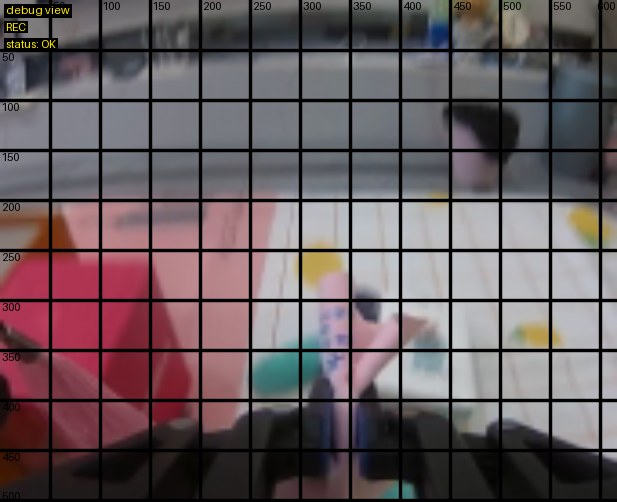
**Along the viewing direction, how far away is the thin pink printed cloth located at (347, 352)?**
Its depth is about 13.5 cm.

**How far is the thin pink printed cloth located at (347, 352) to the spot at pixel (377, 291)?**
About 28.5 cm apart.

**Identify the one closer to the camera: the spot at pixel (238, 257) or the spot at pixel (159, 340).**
The spot at pixel (159, 340), I think.

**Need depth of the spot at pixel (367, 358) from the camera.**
The spot at pixel (367, 358) sits about 12.7 cm away.

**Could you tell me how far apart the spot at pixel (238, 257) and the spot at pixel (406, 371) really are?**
Around 23.4 cm, point to point.

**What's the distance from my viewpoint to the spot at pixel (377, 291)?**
I'd estimate 41.5 cm.

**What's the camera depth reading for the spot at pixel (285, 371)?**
It's about 32.8 cm away.

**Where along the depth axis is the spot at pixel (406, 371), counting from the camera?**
That's 28.0 cm.

